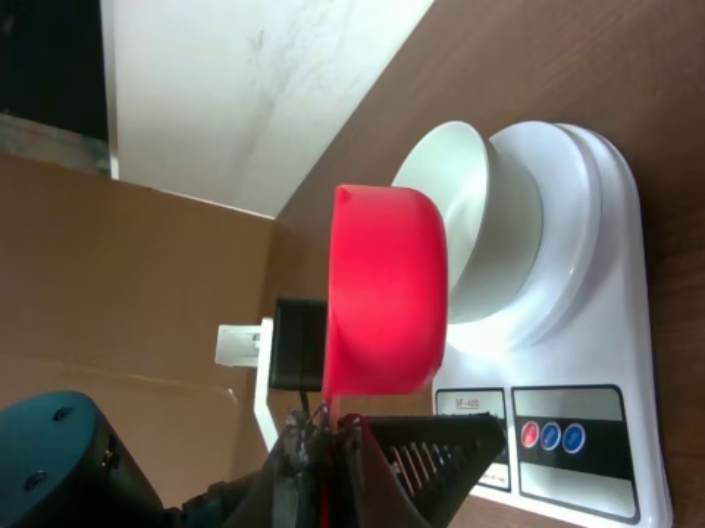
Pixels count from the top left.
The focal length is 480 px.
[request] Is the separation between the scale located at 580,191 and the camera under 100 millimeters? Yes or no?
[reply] no
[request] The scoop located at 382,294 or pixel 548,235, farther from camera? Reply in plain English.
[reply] Of the scoop located at 382,294 and pixel 548,235, the more remote from the camera is pixel 548,235.
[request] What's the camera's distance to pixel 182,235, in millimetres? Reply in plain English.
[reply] In camera coordinates, pixel 182,235 has a depth of 1038 millimeters.
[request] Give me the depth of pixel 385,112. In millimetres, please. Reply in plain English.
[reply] From the viewpoint of this photo, pixel 385,112 is 621 millimeters away.
